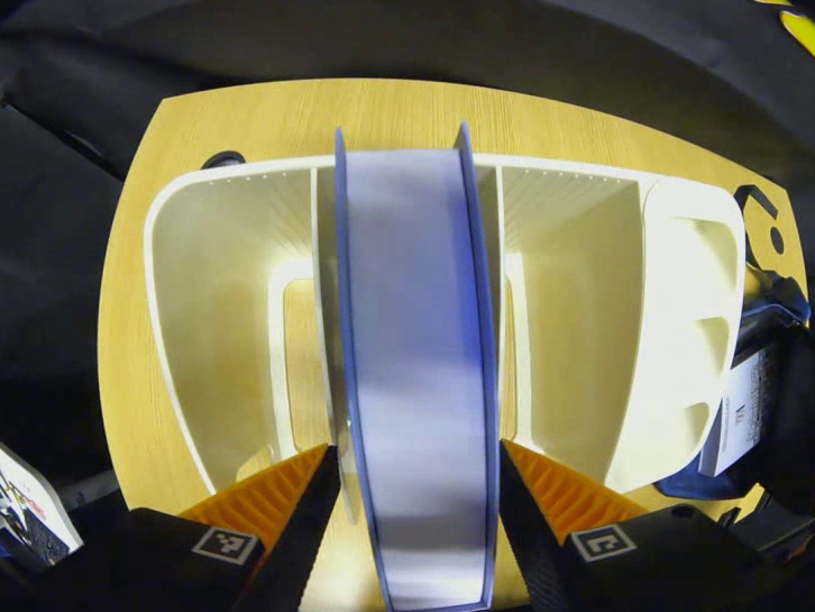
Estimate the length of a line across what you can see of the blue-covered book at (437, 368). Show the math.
Actual size ≈ 5.1 cm
Opposite edges: (341, 375), (496, 365)
Apparent size = sqrt((496 - 341)^2 + (375 - 365)^2) = 155 px
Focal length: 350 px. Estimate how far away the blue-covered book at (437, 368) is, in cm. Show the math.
Distance = focal length * actual size / apparent size = 350 * 5.1 / 155 = 11.5 cm
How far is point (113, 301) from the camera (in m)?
0.292
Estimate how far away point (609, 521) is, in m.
0.074
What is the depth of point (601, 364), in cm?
19.7
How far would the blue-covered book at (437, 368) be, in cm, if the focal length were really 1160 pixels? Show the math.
Distance = focal length * actual size / apparent size = 1160 * 5.1 / 155 = 38.2 cm
